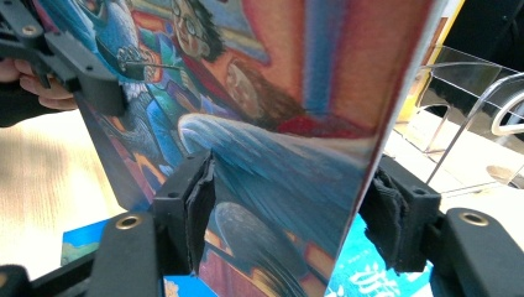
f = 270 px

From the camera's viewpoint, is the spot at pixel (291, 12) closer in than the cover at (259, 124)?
yes
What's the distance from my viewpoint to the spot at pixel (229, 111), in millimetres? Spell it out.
ninety-nine millimetres
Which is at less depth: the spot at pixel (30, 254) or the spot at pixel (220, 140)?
the spot at pixel (220, 140)
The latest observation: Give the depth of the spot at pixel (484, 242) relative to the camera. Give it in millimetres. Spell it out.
fifty-five millimetres
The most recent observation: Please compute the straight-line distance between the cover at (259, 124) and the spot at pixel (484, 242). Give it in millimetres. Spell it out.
sixty-six millimetres
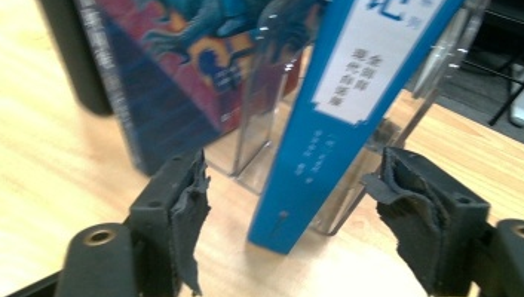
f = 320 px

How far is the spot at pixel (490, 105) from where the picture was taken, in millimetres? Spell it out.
one thousand four hundred fifty-six millimetres
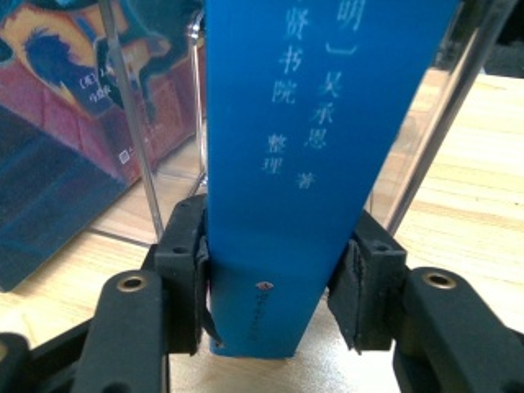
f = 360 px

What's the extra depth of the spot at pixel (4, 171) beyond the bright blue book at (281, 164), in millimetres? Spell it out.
sixty millimetres
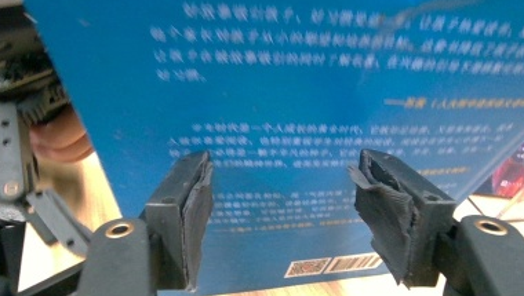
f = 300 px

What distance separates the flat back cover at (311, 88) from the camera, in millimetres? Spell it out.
ninety-seven millimetres
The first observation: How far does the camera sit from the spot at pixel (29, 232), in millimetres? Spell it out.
two hundred twenty millimetres
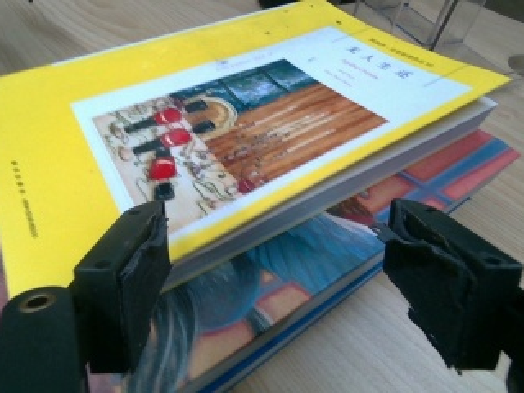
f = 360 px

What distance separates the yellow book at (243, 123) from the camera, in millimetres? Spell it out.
one hundred sixty-five millimetres
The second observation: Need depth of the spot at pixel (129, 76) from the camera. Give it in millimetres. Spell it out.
one hundred seventy-six millimetres
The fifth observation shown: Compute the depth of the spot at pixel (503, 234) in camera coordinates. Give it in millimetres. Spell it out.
two hundred twenty millimetres
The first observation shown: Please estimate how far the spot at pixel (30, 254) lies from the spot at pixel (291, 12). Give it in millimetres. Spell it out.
two hundred fifty-eight millimetres
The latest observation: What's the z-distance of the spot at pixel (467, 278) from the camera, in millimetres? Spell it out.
sixty-nine millimetres
